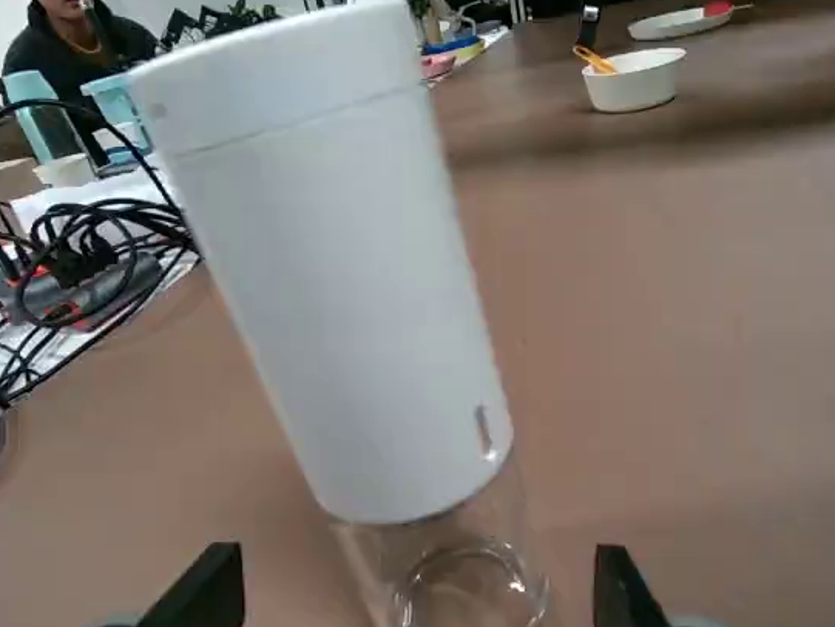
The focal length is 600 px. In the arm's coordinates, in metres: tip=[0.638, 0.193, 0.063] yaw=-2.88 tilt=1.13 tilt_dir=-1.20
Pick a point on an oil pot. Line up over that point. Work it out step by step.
Oil pot: at (377, 318)
Going straight down, the gripper lands at: (423, 553)
Error right in the image: about 0.007 m, ignoring height (the point only appears left of the landing spot because of the viewpoint)
Error up in the image: about 0.008 m
Image right, in the arm's axes = (cos(yaw), sin(yaw)) = (cos(-2.88), sin(-2.88)) = (-0.966, -0.259)
Image up, in the arm's axes = (-sin(yaw), cos(yaw)) = (0.259, -0.966)
Move = error right * image right + error up * image up = 0.007 * (-0.966, -0.259) + 0.008 * (0.259, -0.966) = (-0.005, -0.010) m
New position = tip + move = (0.638, 0.193) + (-0.005, -0.010) = (0.633, 0.183) m
Length of the move = sqrt((-0.005)^2 + (-0.010)^2) = 0.011 m
Lined up before moving (within 0.02 m)? 0.011 < 0.02, so yes
